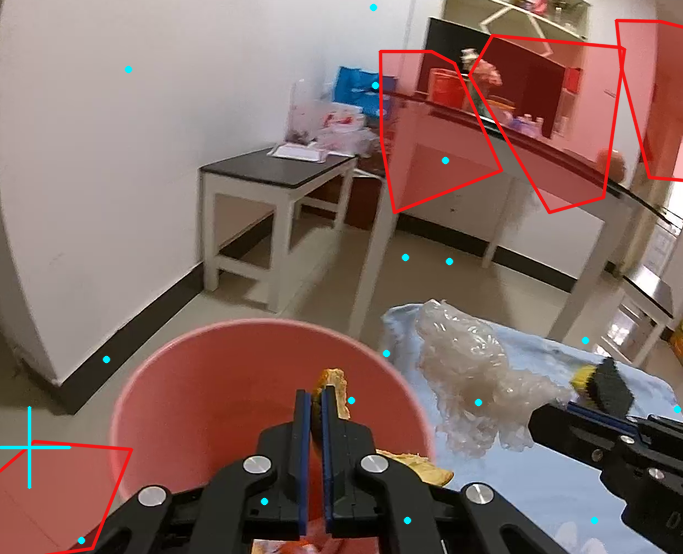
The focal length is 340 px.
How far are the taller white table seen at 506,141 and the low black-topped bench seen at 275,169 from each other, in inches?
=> That's roughly 27.5 in.
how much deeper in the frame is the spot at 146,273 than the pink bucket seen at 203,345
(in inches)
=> The spot at 146,273 sits 22.2 in further back.
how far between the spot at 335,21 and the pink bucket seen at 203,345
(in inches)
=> Approximately 78.5 in.
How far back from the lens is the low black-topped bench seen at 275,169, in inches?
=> 41.2 in or so.
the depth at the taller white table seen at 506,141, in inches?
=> Around 26.7 in.
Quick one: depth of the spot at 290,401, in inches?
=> Looks like 12.9 in.
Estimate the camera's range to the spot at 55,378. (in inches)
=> 21.8 in, roughly.
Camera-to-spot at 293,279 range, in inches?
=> It's 53.2 in away.
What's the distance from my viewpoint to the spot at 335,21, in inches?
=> Approximately 60.5 in.
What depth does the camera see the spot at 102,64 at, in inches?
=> 17.8 in.
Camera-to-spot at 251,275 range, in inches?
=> The camera is 43.8 in from the spot at 251,275.
